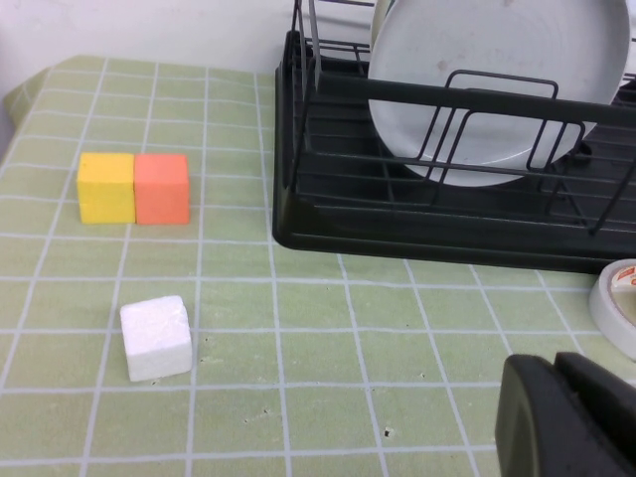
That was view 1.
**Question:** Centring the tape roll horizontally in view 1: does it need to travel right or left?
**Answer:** left

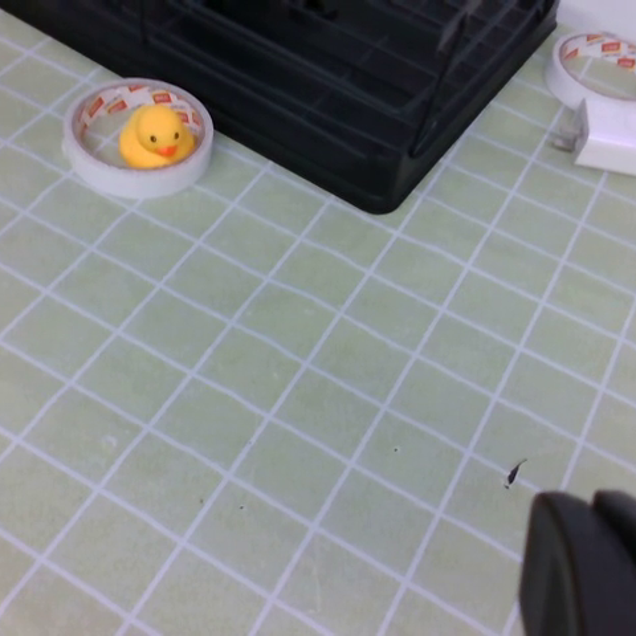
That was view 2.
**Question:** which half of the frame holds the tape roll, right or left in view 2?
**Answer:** left

